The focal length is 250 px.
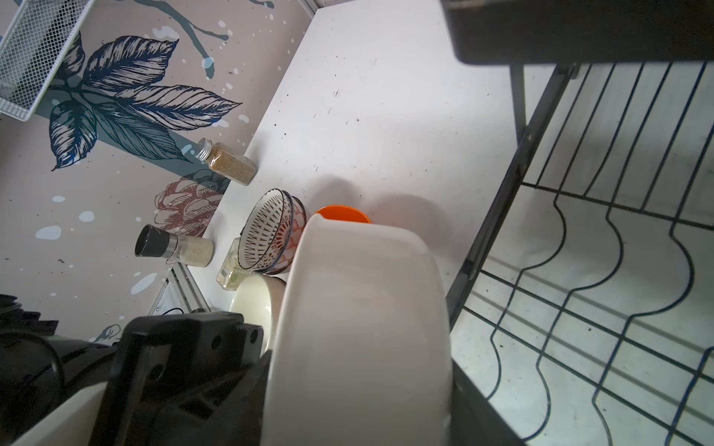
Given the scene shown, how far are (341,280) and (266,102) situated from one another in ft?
2.433

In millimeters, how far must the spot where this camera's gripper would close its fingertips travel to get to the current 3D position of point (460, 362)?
202

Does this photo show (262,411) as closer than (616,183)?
Yes

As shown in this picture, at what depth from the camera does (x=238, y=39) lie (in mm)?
605

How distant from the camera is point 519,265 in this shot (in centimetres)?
24.0

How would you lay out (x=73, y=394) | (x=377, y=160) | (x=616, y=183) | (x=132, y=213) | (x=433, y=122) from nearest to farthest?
1. (x=73, y=394)
2. (x=616, y=183)
3. (x=433, y=122)
4. (x=377, y=160)
5. (x=132, y=213)

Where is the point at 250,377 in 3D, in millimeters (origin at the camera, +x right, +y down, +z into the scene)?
(-33, 46, 78)

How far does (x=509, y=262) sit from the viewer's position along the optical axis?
247 millimetres

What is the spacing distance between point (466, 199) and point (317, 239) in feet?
0.822

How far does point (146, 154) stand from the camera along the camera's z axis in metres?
0.561

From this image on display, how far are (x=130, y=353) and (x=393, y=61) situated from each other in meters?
0.475

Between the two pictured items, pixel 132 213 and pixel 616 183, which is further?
pixel 132 213

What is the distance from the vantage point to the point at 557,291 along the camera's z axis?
217 mm

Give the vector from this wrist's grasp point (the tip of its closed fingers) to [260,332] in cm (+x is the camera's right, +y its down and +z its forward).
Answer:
(-5.7, 1.5, 6.0)

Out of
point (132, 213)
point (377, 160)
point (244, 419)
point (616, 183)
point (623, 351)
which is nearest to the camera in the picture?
point (244, 419)

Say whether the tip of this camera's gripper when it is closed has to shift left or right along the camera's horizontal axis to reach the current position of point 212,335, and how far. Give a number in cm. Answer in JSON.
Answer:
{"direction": "left", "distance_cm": 7.3}

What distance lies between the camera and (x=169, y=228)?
0.641 metres

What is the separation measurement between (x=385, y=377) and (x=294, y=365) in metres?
0.025

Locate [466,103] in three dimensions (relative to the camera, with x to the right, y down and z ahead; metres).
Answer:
(0.144, -0.142, 0.328)

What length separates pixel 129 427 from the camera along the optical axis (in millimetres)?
96

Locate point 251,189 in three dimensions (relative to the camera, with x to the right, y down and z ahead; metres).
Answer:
(-0.236, -0.064, 0.572)

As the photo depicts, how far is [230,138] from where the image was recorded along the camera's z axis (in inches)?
26.21

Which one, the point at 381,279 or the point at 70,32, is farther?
the point at 70,32

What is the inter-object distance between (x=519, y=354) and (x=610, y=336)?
6.5 centimetres

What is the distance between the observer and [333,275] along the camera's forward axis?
7.9cm

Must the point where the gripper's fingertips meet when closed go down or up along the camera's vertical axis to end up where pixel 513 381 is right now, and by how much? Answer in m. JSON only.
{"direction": "down", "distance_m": 0.081}

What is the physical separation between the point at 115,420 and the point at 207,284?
519 millimetres
